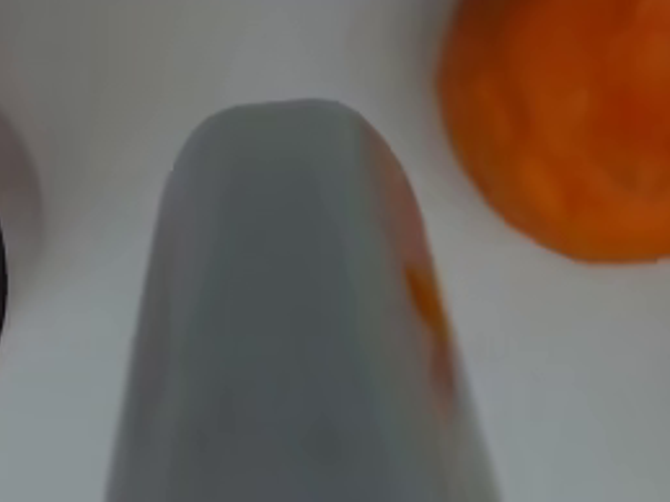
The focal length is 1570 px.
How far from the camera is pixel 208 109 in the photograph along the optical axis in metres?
0.339

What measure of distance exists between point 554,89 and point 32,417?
137mm

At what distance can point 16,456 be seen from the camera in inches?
13.66

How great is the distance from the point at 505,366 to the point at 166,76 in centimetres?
9.9

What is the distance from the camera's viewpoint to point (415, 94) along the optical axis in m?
0.342

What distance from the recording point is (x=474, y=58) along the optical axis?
0.998 ft

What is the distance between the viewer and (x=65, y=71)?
334mm

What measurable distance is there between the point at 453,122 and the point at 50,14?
0.089 m

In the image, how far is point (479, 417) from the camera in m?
0.356

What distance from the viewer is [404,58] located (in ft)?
1.116

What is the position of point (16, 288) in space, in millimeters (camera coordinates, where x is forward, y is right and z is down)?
(341, -70, 8)

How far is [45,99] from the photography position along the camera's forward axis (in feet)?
1.096

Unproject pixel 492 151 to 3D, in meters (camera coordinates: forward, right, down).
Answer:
(0.305, 0.030, -0.019)

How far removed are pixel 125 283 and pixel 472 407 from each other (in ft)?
0.272

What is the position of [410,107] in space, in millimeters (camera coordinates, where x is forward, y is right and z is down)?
(342, 16, -31)

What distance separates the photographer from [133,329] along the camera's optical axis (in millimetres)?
345
